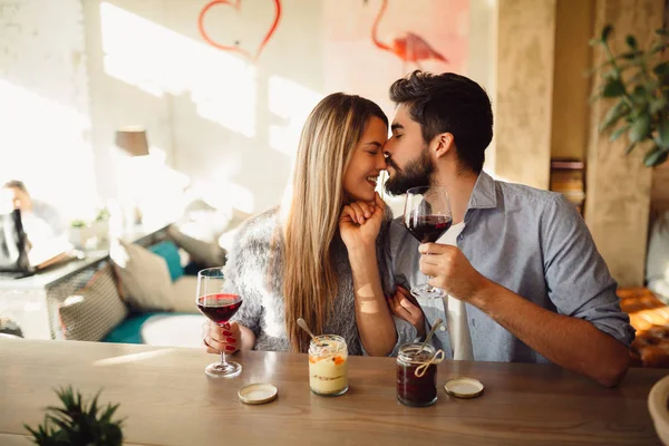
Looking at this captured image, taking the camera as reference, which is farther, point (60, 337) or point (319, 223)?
point (60, 337)

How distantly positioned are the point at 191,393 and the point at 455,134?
3.75 ft

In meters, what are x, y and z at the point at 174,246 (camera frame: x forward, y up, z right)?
(4.09, -0.18, -1.18)

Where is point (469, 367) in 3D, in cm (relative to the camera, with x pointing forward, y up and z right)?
(129, -34, 32)

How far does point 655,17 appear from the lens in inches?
144

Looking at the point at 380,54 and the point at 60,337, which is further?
the point at 380,54

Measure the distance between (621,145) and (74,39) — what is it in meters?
4.46

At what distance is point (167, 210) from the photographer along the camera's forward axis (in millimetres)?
5082

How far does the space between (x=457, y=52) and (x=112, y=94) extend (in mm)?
3034

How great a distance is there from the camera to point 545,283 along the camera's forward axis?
1.62m

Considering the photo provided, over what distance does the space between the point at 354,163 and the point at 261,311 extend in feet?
1.89

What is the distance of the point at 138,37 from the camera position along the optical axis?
5.00 m

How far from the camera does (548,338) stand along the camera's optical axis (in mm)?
1312

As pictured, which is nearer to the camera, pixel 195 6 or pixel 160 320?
pixel 160 320

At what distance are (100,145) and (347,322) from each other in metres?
3.94

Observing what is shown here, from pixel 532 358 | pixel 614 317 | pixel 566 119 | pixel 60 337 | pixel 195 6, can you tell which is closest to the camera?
pixel 614 317

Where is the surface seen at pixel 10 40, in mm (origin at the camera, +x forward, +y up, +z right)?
(4762, 1569, -2789)

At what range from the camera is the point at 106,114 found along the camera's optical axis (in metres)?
4.91

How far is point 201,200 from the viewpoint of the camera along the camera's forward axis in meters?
4.69

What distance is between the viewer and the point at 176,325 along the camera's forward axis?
337cm

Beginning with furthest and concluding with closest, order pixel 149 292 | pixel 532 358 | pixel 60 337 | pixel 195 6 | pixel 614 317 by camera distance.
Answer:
pixel 195 6
pixel 149 292
pixel 60 337
pixel 532 358
pixel 614 317

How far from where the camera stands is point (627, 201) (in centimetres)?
388

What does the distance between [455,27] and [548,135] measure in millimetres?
1262
